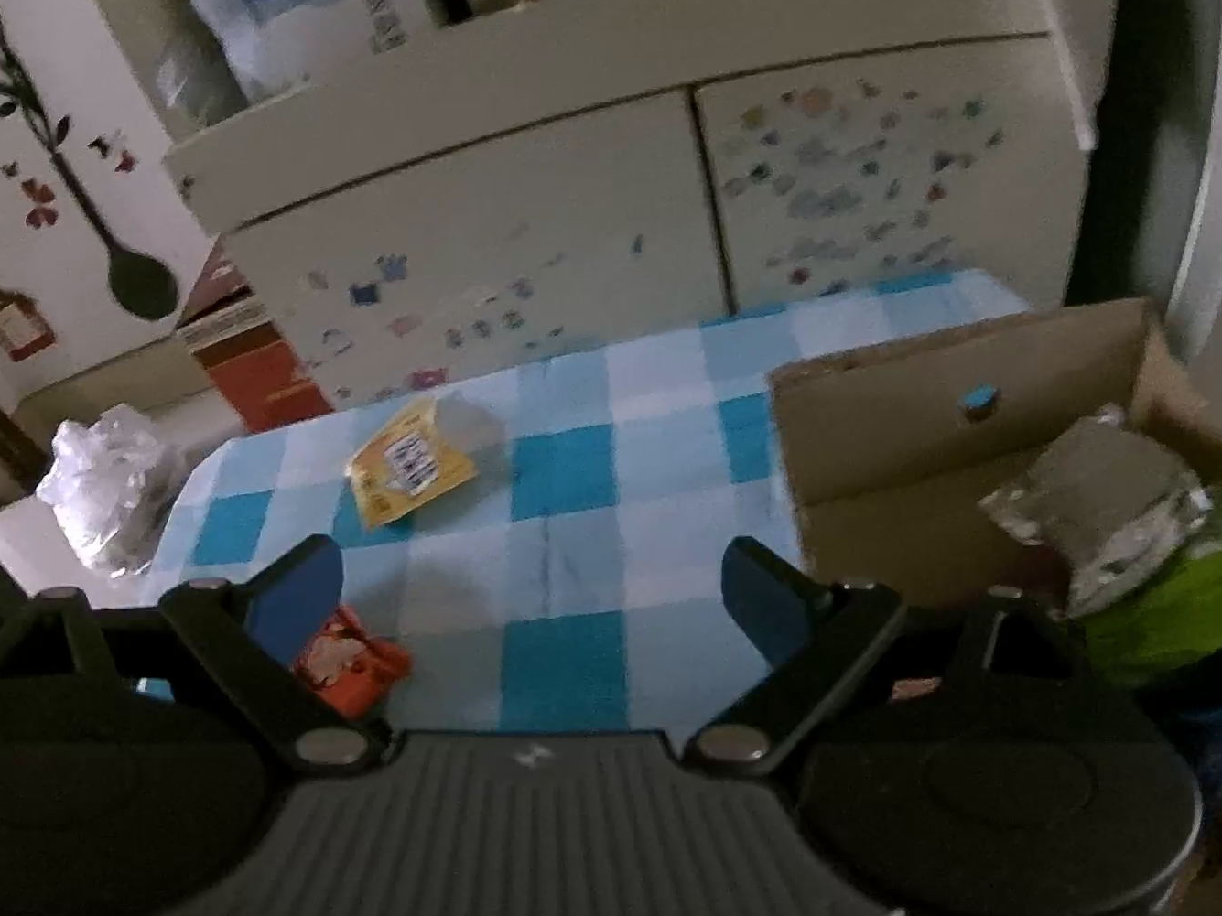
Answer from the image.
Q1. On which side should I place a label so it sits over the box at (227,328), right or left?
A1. Left

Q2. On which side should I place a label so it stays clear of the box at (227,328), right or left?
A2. Right

